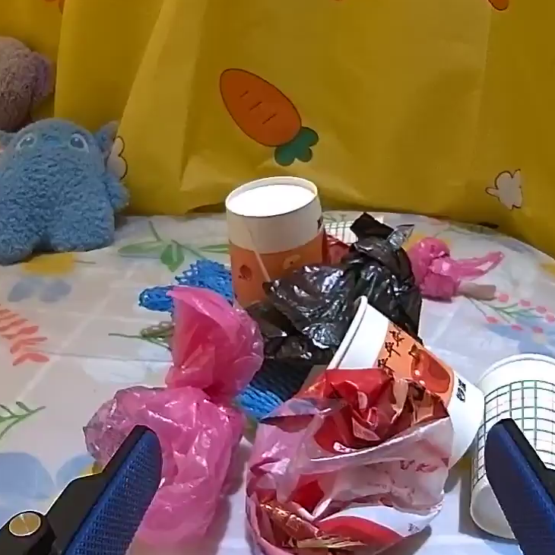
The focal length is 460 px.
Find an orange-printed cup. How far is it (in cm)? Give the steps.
Pixel: (276, 228)
Edge pixels: (229, 243), (323, 236)
Apparent size = sqrt((323 - 229)^2 + (243 - 236)^2) = 94 px
Physical size ≈ 5.3 cm
Depth = focal length * physical size / apparent size = 460 * 5.3 / 94 = 25.9 cm
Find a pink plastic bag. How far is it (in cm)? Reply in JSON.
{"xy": [217, 341], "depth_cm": 18.7}
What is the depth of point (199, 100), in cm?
51.0
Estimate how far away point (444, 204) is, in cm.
61.0
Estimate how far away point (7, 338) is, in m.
0.30
